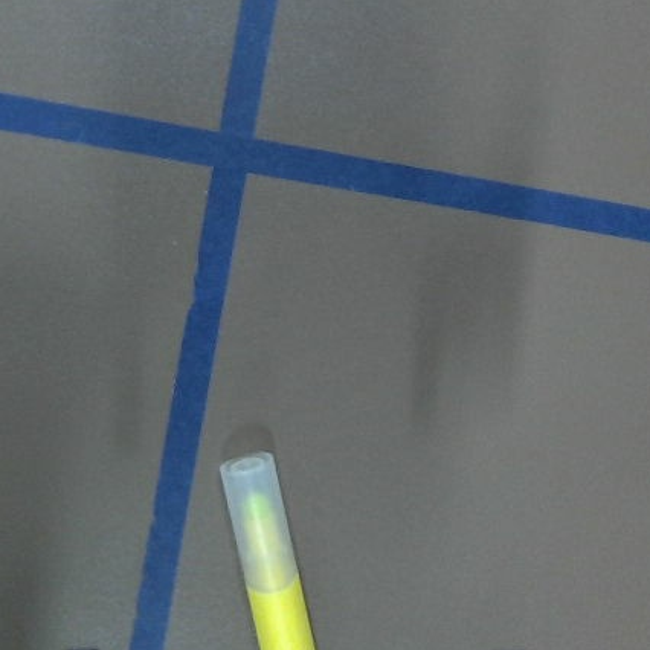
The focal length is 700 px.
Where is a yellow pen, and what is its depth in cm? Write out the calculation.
Location: (250, 479)
Opposite edges: (241, 562), (292, 551)
Apparent span = sqrt((292 - 241)**2 + (562 - 551)**2) = 52 px
Real span ~ 1.5 cm
Distance from the camera = focal length * real span / apparent span = 700 * 1.5 / 52 = 20.2 cm
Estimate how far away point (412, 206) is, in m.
0.210
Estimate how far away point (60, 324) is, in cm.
20.1
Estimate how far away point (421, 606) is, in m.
0.217
